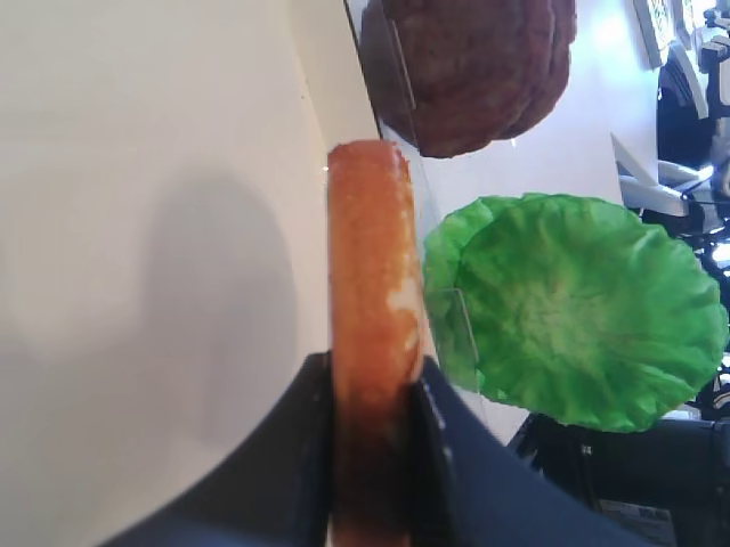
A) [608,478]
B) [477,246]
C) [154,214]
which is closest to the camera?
[154,214]

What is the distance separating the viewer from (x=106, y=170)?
16.8 centimetres

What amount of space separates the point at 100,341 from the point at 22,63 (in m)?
0.08

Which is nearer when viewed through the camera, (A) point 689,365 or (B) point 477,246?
(A) point 689,365

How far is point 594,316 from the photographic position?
259 millimetres

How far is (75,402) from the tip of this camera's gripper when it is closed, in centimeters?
8.9

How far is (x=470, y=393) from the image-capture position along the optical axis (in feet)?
1.03

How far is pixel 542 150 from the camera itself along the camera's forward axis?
45.9 centimetres

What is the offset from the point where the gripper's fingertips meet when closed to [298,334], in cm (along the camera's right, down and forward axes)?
(-2.8, 0.6, 10.1)

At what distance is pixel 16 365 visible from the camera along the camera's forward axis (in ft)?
0.47

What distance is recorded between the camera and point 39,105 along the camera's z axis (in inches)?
6.08

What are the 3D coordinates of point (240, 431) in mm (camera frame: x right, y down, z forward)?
(-44, 64, 197)

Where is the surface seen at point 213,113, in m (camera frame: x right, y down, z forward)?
(-0.054, -0.048, 0.199)

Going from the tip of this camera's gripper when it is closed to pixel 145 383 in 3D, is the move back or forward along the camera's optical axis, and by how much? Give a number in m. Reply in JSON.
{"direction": "forward", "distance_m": 0.051}

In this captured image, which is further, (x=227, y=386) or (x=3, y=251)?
(x=227, y=386)

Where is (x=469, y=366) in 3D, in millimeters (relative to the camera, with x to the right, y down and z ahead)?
(54, 61, 292)

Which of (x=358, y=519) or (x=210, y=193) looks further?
(x=210, y=193)

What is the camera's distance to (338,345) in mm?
94

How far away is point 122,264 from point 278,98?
0.306 ft

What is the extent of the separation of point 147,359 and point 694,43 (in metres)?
1.26

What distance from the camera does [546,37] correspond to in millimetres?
210

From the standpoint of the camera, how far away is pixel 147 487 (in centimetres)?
17.0

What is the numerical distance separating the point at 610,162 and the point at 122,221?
22.43 inches

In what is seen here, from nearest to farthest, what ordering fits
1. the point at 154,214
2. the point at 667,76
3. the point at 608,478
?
the point at 154,214 < the point at 608,478 < the point at 667,76

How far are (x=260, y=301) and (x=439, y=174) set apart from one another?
6.07 inches

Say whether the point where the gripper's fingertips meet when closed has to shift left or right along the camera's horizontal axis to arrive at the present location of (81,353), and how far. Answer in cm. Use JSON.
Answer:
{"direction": "left", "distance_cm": 8.1}
